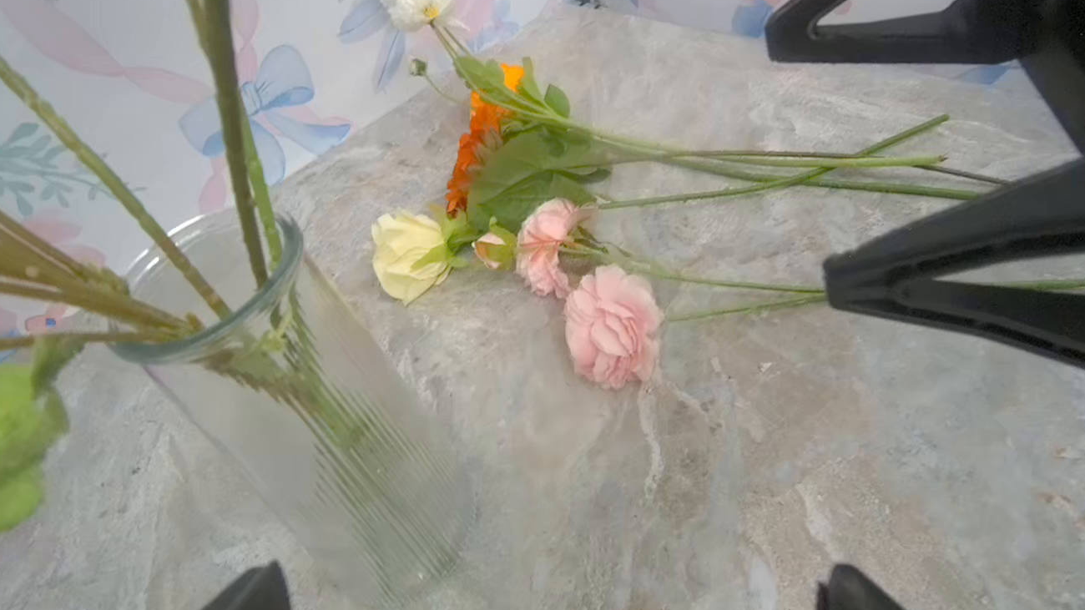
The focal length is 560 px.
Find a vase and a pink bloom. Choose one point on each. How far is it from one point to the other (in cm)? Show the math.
Vase: at (282, 380), depth ≈ 20.3 cm
Pink bloom: at (610, 311), depth ≈ 34.3 cm
Offset in the image plane ≈ 13.4 cm
Depth offset = 34.3 - 20.3 = 14.0 cm
Total distance = √(offset in the image plane² + depth offset²) = √(13.4² + 14.0²) = 19.4 cm
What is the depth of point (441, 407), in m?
0.382
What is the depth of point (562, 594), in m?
0.291
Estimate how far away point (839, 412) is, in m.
0.330
